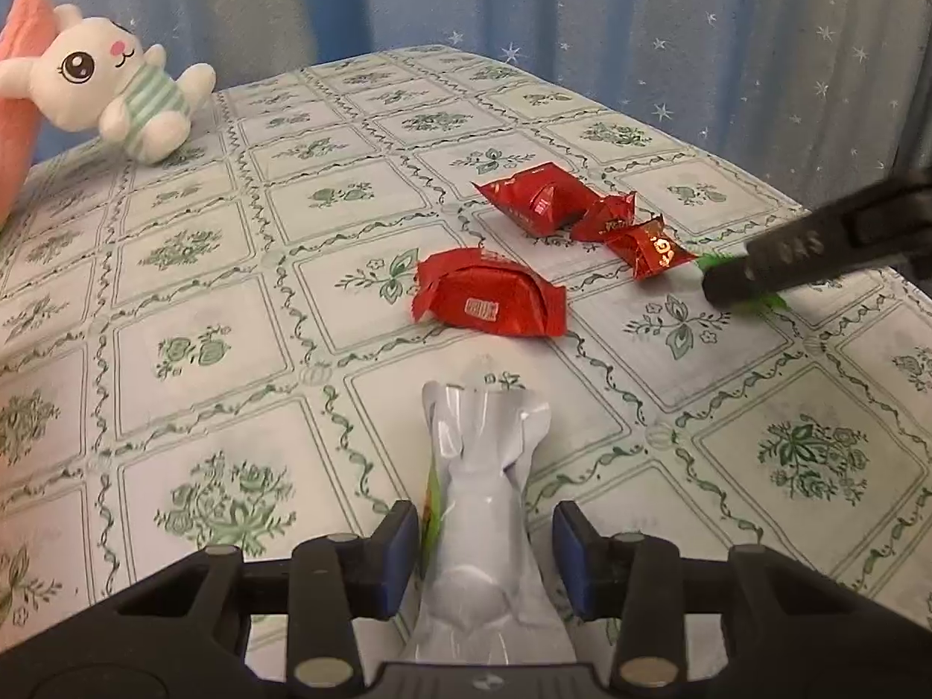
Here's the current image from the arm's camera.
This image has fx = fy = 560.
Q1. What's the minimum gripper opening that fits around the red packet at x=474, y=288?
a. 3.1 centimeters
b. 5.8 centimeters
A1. a

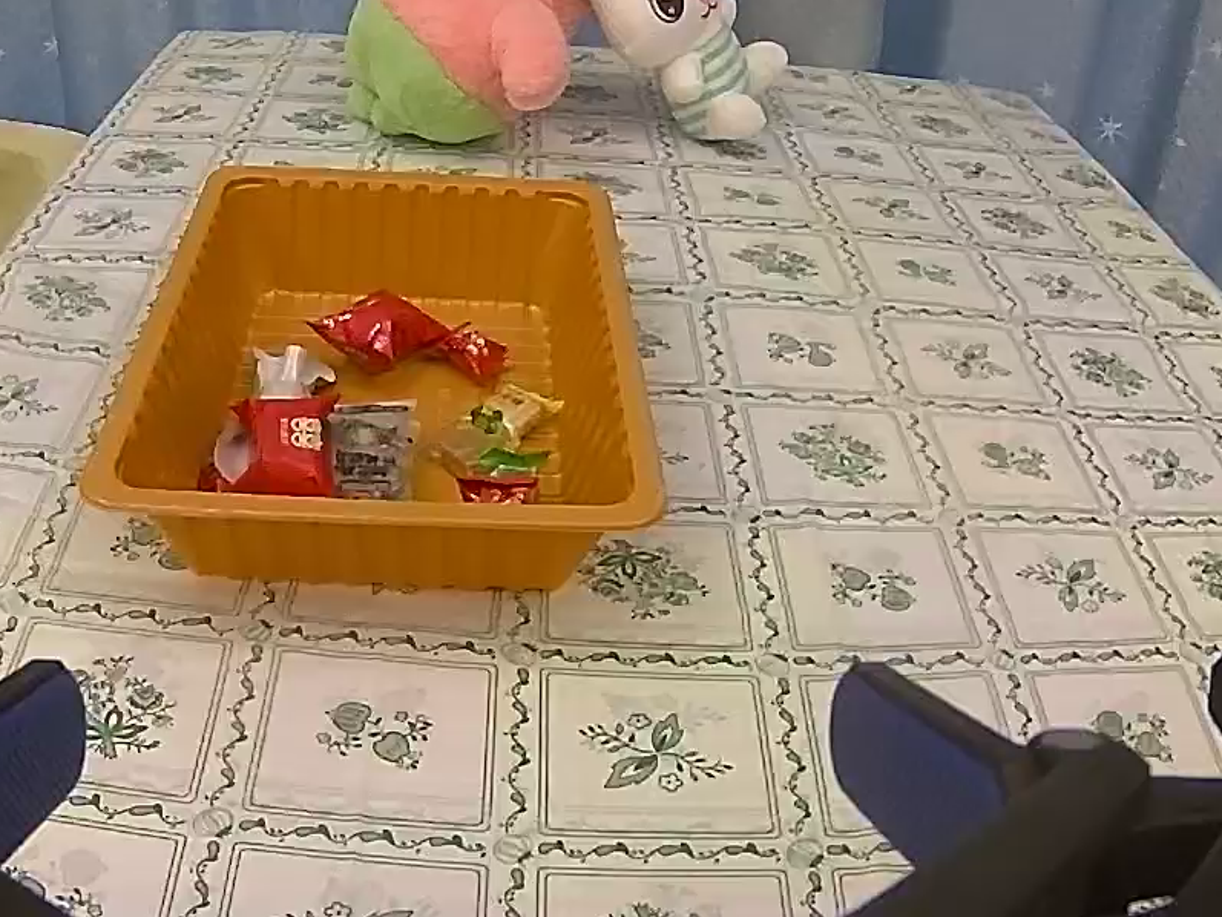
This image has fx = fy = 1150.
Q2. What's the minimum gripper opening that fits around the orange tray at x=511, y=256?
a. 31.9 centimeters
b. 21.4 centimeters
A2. b

